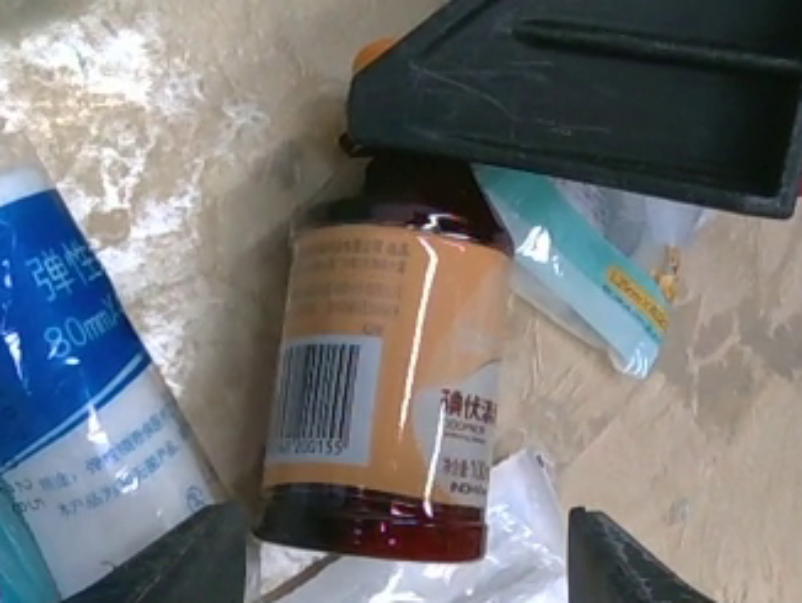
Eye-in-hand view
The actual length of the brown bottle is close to 2.9in.
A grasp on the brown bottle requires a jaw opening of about 1.6in.
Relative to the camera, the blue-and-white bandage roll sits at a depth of 5.8in.
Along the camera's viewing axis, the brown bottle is 6.6in out.
